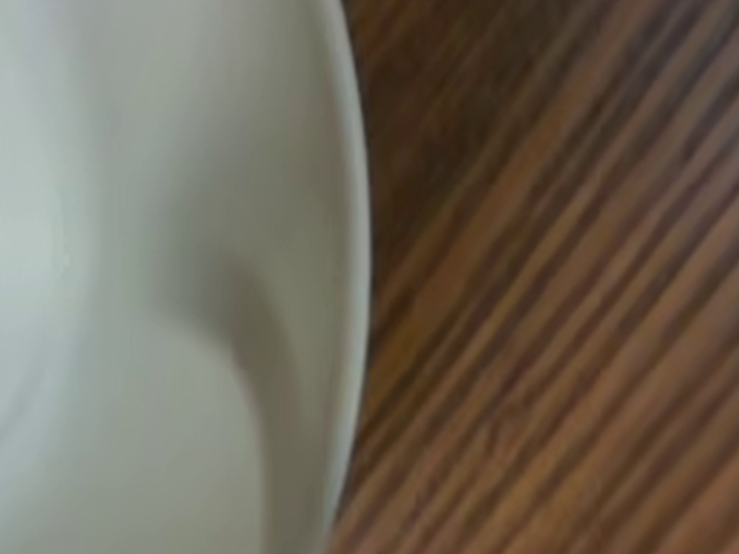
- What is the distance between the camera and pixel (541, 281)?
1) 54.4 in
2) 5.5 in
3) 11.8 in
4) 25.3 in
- 2
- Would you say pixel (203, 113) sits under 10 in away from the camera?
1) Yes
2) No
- 1
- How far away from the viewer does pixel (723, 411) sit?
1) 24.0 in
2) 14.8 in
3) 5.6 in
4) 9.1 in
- 3
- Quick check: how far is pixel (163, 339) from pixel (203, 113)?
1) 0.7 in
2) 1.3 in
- 2
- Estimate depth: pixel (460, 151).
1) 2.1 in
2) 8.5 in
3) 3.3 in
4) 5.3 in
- 4
